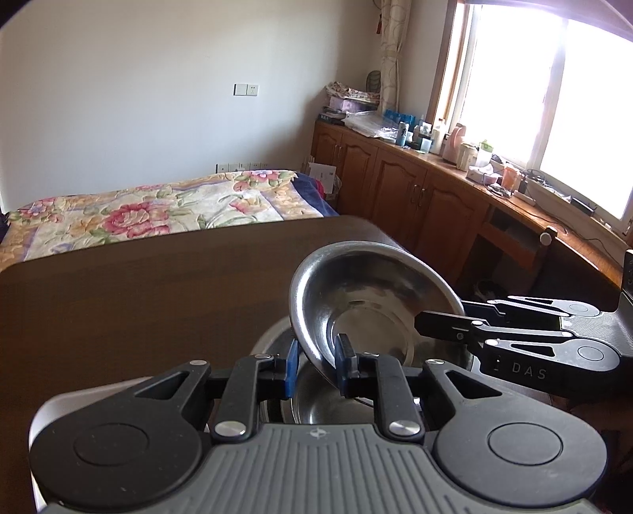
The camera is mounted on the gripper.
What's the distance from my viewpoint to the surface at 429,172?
1.315 m, roughly.
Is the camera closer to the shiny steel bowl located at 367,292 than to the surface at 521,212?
Yes
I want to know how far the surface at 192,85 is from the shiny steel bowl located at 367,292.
About 1.944 m apart.
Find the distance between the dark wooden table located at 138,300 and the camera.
0.286 m.
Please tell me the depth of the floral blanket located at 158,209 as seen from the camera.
Around 0.988 m.
